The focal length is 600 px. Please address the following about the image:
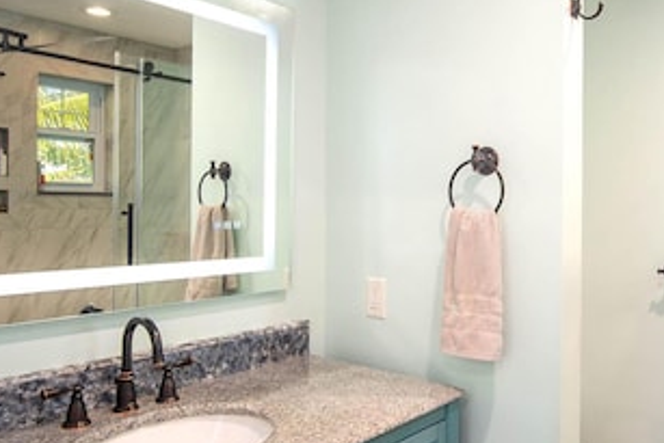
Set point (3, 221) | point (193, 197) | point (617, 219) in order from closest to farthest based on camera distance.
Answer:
point (3, 221), point (193, 197), point (617, 219)

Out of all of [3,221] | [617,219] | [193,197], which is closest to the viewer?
[3,221]

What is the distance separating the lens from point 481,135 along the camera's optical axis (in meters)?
1.67

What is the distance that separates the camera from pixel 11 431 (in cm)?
140

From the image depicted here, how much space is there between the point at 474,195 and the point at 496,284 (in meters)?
0.27

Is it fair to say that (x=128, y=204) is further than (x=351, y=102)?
No

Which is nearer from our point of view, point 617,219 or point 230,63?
point 230,63

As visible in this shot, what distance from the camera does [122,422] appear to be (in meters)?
1.45

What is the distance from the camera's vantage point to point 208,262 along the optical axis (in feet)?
5.91

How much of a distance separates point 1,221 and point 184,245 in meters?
0.46

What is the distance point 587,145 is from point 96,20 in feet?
6.36

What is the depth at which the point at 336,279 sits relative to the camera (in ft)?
6.80

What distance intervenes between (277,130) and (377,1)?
0.53m

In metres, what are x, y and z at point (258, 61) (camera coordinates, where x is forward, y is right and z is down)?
(1.91, -0.22, -0.50)

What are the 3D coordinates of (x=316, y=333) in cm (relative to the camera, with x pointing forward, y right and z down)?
(210, -4, 39)

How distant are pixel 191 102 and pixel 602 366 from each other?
1944 millimetres

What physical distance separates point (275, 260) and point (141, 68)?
69cm

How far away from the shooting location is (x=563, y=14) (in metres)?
1.50

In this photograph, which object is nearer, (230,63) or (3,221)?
(3,221)

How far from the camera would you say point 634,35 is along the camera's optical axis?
2.34 m

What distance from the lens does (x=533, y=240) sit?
5.15 ft

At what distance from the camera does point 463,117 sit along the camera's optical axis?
1705 millimetres

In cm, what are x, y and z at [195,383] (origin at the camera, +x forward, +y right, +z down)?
(173, -36, 45)
